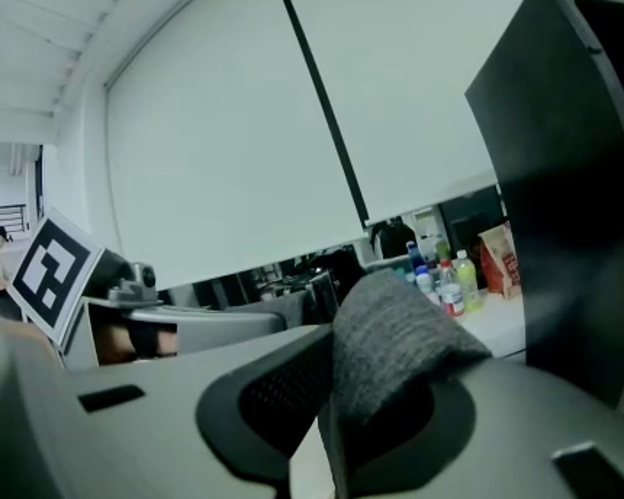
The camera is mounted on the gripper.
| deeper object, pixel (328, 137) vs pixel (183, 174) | Pixel (183, 174). |
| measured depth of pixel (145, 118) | 108 cm. |
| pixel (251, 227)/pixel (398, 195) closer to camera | Pixel (398, 195). |
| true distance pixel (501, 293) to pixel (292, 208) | 85 cm. |
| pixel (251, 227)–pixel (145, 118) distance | 108 cm. |
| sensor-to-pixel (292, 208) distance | 84 cm. |
